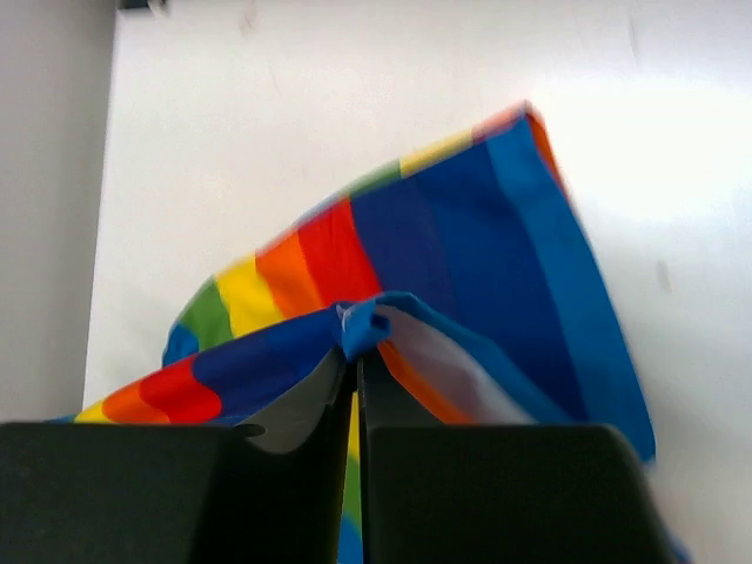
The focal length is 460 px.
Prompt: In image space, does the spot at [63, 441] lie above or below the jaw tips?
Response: below

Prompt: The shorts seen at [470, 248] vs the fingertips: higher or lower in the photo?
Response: higher

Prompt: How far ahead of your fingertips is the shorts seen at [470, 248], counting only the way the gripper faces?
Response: 15.0 centimetres

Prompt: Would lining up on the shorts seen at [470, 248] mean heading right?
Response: yes

